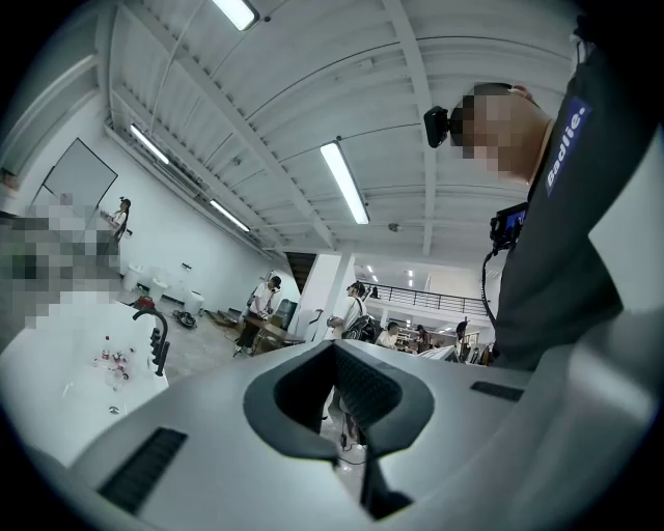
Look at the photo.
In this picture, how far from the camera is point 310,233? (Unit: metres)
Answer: 3.78
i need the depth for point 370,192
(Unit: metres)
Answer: 2.08
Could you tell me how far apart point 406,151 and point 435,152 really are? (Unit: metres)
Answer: 0.34
